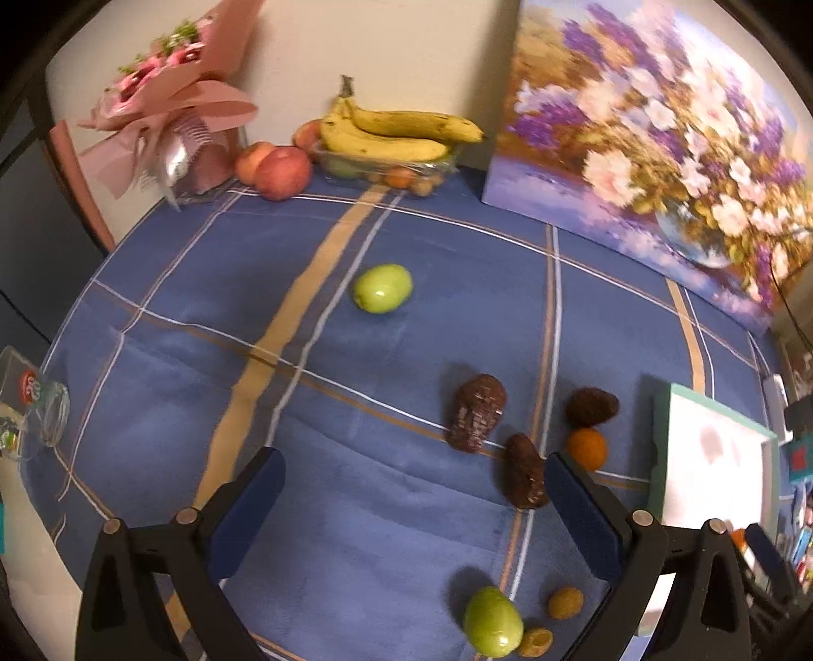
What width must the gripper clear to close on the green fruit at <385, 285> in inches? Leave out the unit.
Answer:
2.0
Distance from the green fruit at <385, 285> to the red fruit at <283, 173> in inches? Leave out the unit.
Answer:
9.0
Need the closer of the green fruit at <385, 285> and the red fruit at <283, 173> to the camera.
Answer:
green fruit
